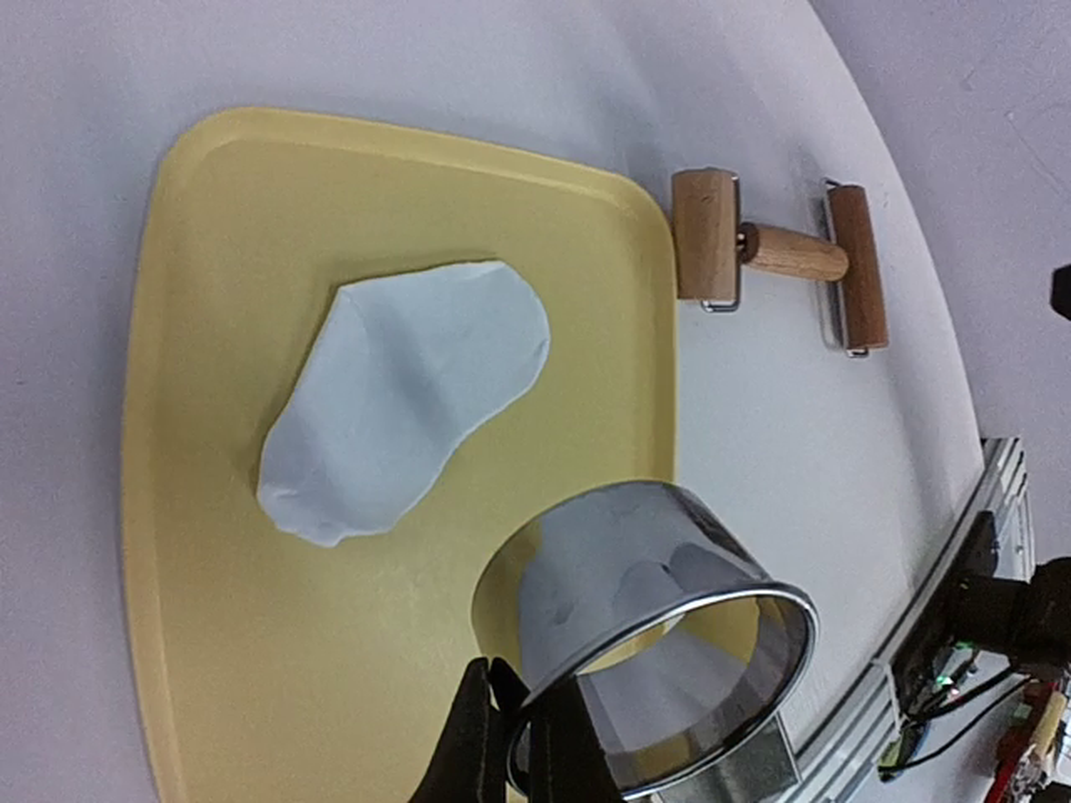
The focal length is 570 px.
<question>Does the dough measure wider than 20 cm across? Yes or no?</question>
<answer>no</answer>
<question>Where along the depth axis is the tray, counting from the camera (centimetres)? Reply in plain English.</question>
<answer>The camera is separated from the tray by 17.7 cm.</answer>
<question>Let me know the depth of the dough. (in centimetres) Reply in plain English.</question>
<answer>From the lens, the dough is about 21.3 cm away.</answer>
